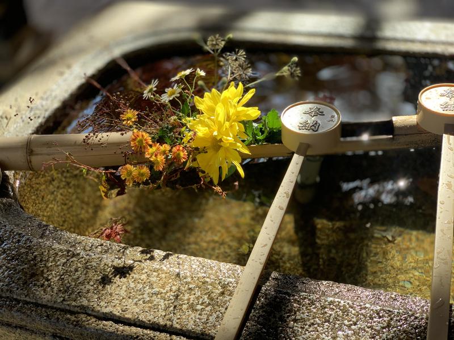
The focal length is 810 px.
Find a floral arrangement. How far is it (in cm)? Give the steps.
Pixel: (186, 123)
Edges: (79, 165), (300, 73)
Size in pixels = sqrt((300 - 79)^2 + (165 - 73)^2) = 239 px
Real size: about 31.0 cm
Depth = focal length * real size / size in pixels = 810 * 31.0 / 239 = 105.1 cm
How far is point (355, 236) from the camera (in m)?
1.173
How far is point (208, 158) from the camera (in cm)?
100.6
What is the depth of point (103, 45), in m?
1.352
